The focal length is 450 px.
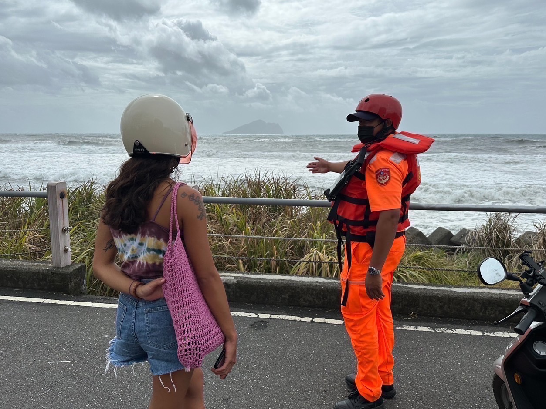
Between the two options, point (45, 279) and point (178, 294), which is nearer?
point (178, 294)

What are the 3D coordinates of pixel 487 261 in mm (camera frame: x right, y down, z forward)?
(992, 265, 2074)

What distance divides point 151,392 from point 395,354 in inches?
75.8

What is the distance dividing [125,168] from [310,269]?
3946 millimetres

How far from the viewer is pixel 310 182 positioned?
1795 centimetres

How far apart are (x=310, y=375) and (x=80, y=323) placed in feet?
7.40

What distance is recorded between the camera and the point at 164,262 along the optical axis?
66.7 inches

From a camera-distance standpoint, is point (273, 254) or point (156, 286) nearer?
point (156, 286)

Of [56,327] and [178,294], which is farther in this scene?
[56,327]

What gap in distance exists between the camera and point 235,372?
11.1 ft

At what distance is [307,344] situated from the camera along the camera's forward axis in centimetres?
380

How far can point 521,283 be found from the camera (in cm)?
218

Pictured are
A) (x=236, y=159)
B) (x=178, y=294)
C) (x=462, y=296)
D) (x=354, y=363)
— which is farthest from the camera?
(x=236, y=159)

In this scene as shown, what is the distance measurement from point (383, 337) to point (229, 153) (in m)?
34.4

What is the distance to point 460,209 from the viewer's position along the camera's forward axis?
4.49 m

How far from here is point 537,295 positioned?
2.08 meters

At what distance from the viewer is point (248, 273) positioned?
5066 millimetres

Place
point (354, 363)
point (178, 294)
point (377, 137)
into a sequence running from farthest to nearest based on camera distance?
point (354, 363) → point (377, 137) → point (178, 294)

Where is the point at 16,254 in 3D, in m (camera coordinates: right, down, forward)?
(-3.25, 0.63, 5.62)

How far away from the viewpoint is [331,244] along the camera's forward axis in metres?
5.83

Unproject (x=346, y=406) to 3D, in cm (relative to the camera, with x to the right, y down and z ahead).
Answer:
(47, 129, 285)

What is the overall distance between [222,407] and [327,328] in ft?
4.76

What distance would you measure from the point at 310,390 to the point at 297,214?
12.1 ft
